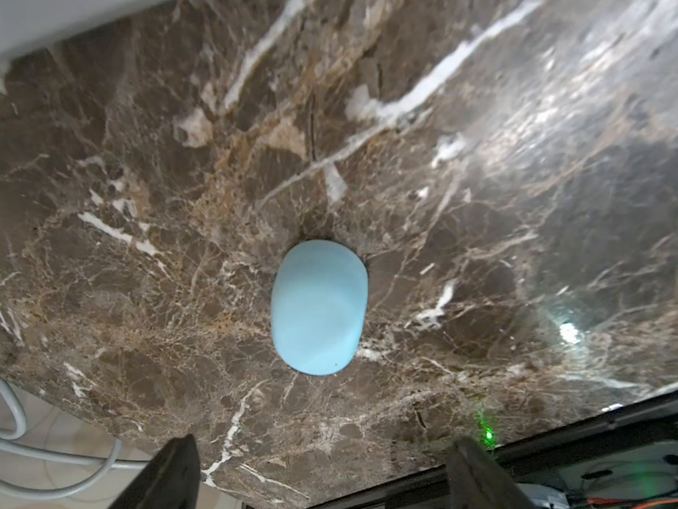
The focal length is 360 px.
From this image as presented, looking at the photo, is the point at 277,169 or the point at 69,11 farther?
the point at 277,169

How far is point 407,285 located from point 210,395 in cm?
16.3

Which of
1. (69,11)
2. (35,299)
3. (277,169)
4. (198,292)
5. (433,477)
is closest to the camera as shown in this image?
(69,11)

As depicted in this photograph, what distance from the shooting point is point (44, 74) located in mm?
127

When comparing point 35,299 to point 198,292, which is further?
point 35,299

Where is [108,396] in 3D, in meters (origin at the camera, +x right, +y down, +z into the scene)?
(-0.177, 0.102, 0.265)

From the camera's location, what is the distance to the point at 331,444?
25.6 centimetres

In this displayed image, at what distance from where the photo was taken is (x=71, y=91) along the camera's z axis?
12.9 cm

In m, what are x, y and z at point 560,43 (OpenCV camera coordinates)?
(0.061, -0.055, 0.103)

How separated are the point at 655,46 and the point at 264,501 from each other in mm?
394

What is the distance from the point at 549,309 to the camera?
158 millimetres

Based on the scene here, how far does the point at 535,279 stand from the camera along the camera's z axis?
15.0 cm

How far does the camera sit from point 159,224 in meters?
0.160

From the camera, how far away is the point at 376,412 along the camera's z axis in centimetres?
22.3

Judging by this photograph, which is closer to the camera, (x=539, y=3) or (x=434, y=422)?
(x=539, y=3)

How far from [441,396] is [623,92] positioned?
0.508 feet

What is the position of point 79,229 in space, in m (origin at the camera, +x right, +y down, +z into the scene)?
(-0.128, -0.011, 0.169)

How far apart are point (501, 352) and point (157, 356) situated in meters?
0.201

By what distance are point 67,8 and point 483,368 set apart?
0.675ft

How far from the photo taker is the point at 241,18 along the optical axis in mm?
109

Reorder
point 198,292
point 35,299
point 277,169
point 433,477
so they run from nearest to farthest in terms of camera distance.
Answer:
point 277,169
point 198,292
point 35,299
point 433,477

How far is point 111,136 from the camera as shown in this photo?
0.451 feet

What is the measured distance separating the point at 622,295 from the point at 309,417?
7.18 inches
